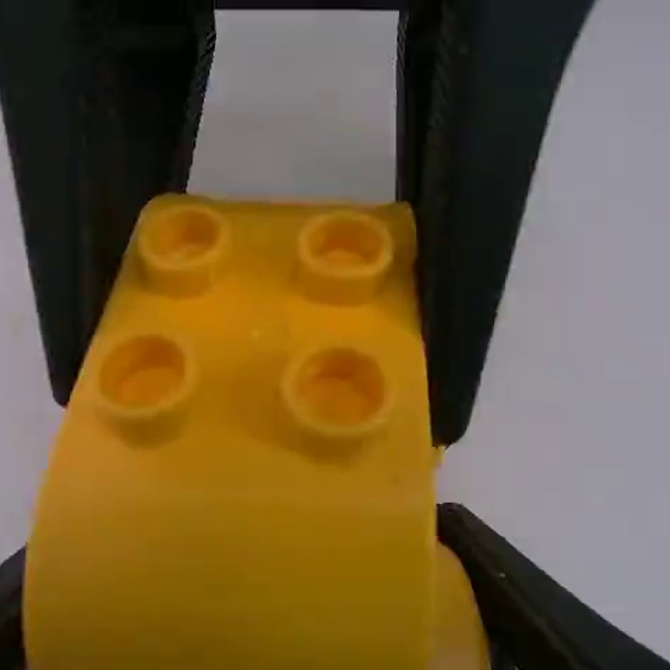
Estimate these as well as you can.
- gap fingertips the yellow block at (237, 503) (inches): 2.1
